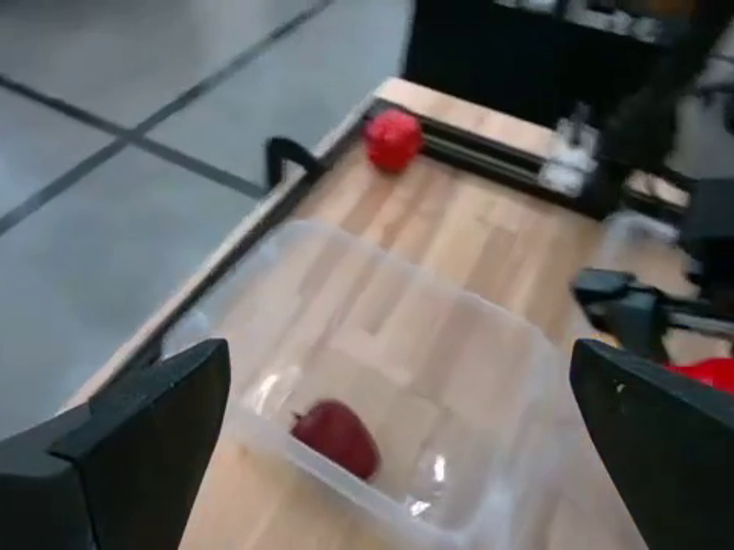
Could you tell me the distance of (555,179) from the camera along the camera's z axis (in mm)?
723

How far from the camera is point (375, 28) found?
298.5 centimetres

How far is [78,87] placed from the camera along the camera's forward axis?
7.652ft

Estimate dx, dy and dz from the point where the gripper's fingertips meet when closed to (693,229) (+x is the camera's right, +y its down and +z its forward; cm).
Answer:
(15.1, -4.2, 13.3)

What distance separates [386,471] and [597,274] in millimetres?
271

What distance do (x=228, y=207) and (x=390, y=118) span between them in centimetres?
130.5

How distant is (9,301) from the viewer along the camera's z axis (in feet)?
5.087

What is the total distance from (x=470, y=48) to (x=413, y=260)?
126.0 cm

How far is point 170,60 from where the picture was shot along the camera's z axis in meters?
2.572

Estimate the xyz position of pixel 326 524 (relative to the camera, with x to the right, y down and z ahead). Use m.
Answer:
(-0.035, 0.219, 0.429)

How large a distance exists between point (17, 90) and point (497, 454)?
8.940 feet

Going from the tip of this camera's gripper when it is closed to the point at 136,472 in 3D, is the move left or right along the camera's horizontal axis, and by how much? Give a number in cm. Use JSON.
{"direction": "left", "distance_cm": 4.2}

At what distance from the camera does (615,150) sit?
638 millimetres

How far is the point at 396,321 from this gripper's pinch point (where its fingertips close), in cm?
46.2

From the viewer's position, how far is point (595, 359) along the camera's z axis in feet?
0.322

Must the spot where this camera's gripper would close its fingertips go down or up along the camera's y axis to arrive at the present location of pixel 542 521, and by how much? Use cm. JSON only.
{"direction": "down", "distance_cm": 20.3}

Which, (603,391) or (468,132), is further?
(468,132)

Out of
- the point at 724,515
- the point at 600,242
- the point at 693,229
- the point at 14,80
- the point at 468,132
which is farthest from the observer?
the point at 14,80

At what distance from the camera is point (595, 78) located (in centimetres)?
149.3

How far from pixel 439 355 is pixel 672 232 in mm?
263

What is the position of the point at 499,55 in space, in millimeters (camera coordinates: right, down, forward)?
(424, -703, 1590)

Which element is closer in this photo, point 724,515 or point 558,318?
point 724,515

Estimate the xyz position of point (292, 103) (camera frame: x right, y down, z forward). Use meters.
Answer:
(-0.360, -0.836, 2.406)

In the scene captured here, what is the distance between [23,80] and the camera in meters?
2.335

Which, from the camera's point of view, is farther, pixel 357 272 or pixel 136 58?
pixel 136 58

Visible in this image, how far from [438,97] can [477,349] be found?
0.509 meters

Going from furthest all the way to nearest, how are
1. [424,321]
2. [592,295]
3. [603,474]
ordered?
[424,321] > [603,474] > [592,295]
